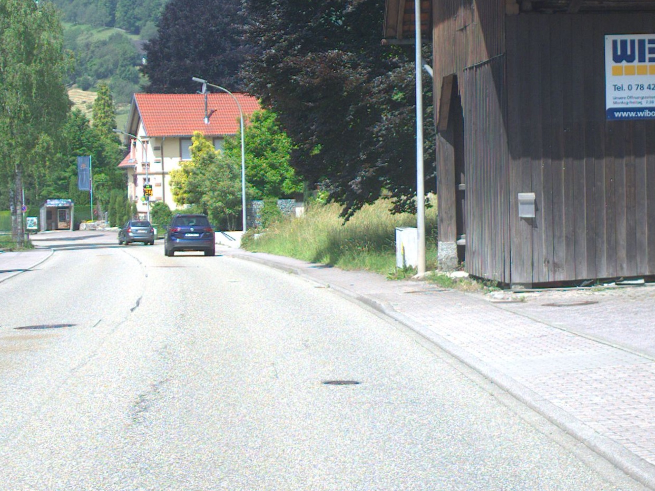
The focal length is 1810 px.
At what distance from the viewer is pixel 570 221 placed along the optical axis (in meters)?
27.0

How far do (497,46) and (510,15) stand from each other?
136cm

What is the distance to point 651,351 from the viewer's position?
1747 cm

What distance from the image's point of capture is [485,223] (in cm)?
3069

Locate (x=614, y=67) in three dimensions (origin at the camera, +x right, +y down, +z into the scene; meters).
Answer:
(4.26, -2.62, 26.86)

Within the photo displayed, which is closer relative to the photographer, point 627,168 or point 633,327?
point 633,327

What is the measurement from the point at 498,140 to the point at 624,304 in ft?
17.4

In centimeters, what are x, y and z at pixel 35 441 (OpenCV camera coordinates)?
(-188, 125, 1159)

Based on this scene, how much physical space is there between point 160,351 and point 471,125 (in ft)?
55.4

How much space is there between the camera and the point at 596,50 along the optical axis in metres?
26.8

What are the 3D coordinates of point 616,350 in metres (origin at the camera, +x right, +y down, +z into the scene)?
(2.80, 1.01, 17.63)

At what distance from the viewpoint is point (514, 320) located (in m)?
22.5

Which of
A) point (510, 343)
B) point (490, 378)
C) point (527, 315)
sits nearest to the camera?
point (490, 378)

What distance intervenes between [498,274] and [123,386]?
1485 centimetres

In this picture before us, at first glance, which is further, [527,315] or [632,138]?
[632,138]

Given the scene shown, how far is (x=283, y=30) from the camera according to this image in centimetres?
4164

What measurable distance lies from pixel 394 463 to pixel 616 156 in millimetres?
16832

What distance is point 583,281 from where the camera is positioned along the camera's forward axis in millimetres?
27066

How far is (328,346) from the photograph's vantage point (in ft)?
64.9

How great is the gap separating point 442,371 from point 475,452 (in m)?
5.51

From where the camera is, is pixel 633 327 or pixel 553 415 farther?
pixel 633 327

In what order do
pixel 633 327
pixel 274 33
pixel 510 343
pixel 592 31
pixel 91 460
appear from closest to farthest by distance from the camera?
pixel 91 460, pixel 510 343, pixel 633 327, pixel 592 31, pixel 274 33

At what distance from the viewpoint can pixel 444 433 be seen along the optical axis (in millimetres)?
12295
